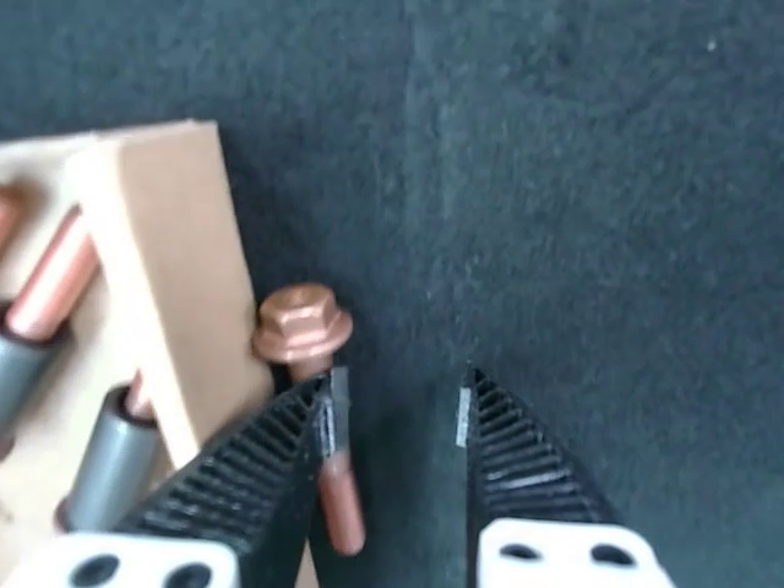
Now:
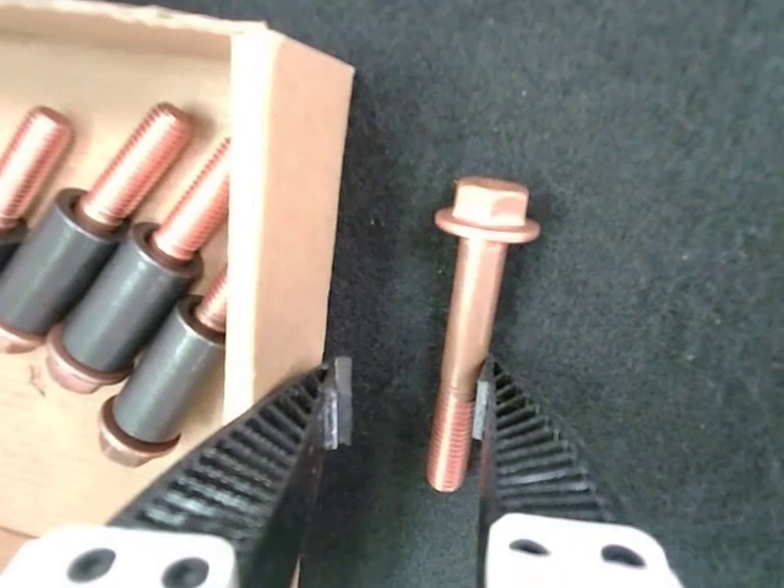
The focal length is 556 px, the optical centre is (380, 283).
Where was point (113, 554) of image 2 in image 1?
on the gripper
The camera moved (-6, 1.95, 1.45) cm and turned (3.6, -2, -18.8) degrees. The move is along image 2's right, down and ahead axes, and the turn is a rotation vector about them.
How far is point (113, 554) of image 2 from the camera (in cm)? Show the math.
In image 1: it moves with the camera, so can't triangulate
Depth by eye ≈ 7.4 cm
